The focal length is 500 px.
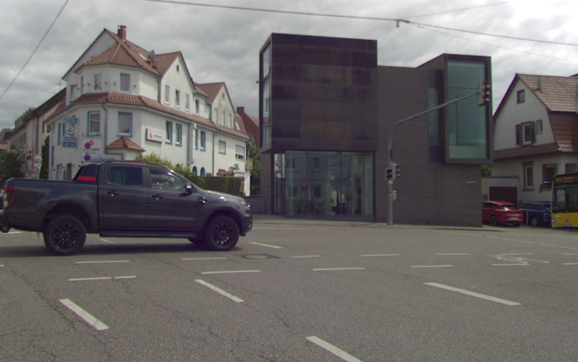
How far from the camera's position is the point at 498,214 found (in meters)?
31.6

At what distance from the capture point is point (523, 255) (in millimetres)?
12594

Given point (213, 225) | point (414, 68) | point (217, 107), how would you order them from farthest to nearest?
1. point (217, 107)
2. point (414, 68)
3. point (213, 225)

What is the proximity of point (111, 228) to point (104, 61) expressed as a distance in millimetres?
29906

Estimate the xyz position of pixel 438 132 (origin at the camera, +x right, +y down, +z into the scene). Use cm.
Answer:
(861, -273, 2976)

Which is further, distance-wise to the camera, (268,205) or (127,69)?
(127,69)

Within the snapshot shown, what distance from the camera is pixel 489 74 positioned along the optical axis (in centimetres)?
3015

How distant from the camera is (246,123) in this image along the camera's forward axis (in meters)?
70.4

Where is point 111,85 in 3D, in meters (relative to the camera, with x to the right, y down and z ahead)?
(-12.90, -6.71, 35.37)

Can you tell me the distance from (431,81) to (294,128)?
8.90 meters

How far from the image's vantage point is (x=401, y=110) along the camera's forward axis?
95.5 feet

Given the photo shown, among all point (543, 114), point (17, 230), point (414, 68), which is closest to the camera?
point (17, 230)

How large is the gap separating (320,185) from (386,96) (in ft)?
102

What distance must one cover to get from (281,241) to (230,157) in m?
39.8

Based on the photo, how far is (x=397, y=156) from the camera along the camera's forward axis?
95.0ft

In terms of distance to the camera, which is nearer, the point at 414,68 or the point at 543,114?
the point at 414,68

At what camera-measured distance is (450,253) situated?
40.8 ft

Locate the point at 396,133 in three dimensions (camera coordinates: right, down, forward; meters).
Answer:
(6.10, -2.64, 29.04)

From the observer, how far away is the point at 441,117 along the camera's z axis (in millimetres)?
29709

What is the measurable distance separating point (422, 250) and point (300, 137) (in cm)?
1500

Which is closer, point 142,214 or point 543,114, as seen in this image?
point 142,214

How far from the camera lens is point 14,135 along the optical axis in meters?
73.9

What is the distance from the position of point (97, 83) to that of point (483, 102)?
2673cm
